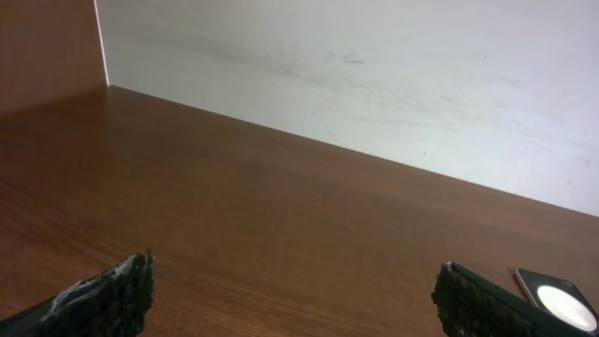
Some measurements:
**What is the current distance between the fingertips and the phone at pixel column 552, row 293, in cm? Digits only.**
41.9

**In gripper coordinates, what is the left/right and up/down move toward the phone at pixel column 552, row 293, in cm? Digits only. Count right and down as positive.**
30.3, 22.0

